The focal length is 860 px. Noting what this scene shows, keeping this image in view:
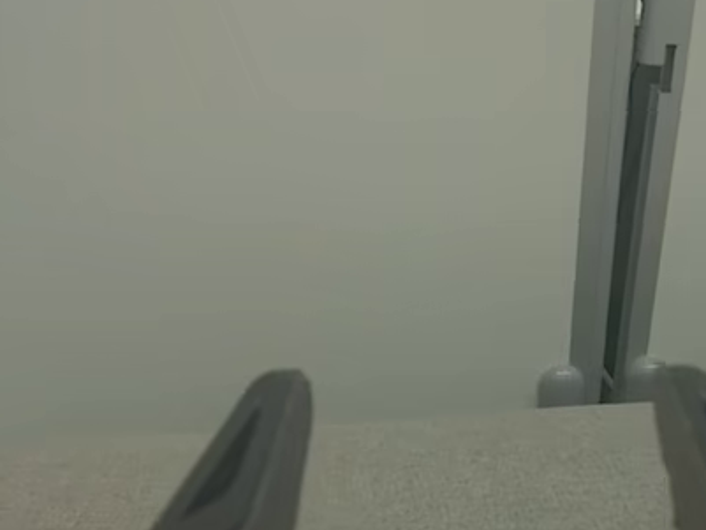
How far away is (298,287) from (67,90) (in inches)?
8.38

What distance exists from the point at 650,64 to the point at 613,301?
20.0cm

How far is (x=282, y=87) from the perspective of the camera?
642mm

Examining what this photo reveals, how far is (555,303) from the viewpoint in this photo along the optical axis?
2.283ft

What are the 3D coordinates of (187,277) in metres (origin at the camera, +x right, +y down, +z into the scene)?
(-0.124, 0.011, 0.700)

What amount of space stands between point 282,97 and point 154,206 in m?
0.129

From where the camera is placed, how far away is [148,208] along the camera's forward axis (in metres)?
0.682

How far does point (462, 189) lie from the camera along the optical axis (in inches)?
26.08

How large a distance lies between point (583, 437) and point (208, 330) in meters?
0.388

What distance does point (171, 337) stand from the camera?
72.1cm

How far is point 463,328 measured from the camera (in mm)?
706

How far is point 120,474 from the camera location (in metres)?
0.401

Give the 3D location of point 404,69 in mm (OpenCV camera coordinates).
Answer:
(39, -139, 633)

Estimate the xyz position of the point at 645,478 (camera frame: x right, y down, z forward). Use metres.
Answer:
(0.127, 0.093, 0.357)

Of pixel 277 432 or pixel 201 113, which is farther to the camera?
pixel 201 113

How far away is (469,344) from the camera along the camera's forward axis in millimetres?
711

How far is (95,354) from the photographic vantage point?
2.392 feet

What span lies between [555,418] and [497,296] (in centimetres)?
27.6

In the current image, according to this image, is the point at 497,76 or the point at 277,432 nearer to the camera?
the point at 277,432
